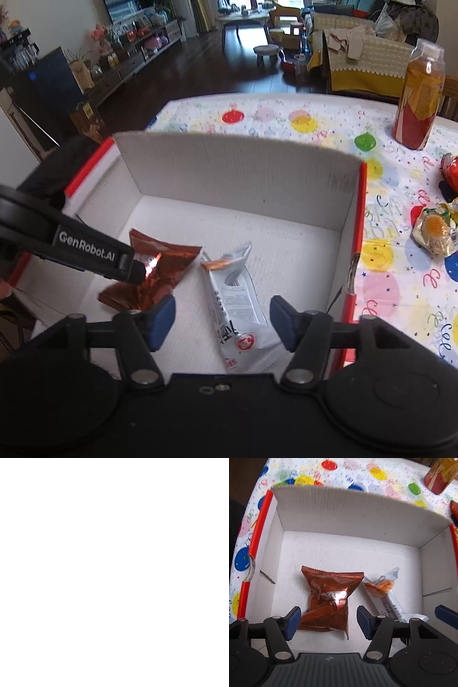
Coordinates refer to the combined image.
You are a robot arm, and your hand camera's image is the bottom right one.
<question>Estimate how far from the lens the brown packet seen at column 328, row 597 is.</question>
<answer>19.8 centimeters</answer>
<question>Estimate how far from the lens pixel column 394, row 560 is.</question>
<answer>28.3 centimeters</answer>
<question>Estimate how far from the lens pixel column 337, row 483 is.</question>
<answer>31.3 centimeters</answer>
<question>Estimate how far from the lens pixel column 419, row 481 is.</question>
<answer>37.3 centimeters</answer>
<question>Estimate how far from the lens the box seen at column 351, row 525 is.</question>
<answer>24.7 centimeters</answer>
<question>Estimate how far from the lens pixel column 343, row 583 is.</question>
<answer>20.8 centimeters</answer>
